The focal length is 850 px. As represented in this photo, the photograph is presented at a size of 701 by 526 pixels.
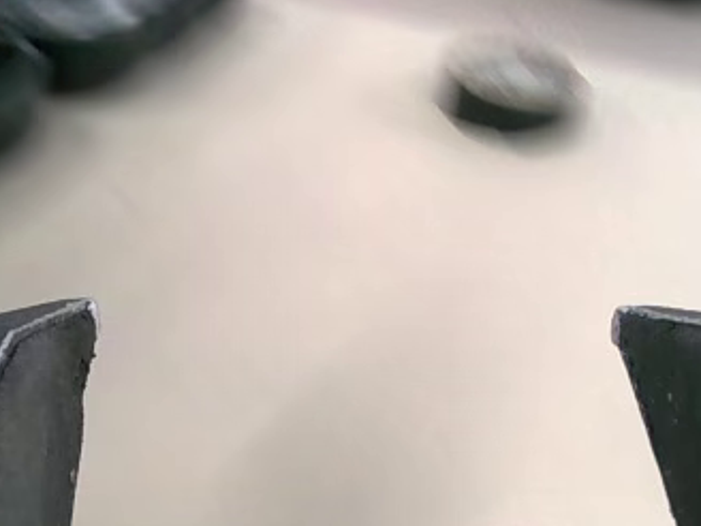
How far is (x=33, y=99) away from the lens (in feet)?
0.905

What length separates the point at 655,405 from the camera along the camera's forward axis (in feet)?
0.320

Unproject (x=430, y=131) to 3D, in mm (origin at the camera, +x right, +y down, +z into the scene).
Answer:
(28, -47, 308)

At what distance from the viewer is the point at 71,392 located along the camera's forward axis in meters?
0.092

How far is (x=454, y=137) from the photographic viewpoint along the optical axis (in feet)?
1.002

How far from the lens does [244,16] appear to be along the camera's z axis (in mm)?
389

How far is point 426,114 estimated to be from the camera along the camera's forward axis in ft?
1.048

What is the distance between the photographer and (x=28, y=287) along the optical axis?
0.706 ft

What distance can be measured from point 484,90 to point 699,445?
0.780 ft

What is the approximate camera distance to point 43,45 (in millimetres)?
297

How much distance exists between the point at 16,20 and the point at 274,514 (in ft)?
0.703

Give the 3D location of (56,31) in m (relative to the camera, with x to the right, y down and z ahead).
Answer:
(-0.104, -0.082, 0.296)

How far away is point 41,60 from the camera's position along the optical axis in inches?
11.09

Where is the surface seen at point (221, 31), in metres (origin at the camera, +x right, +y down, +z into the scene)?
(-0.057, -0.102, 0.372)
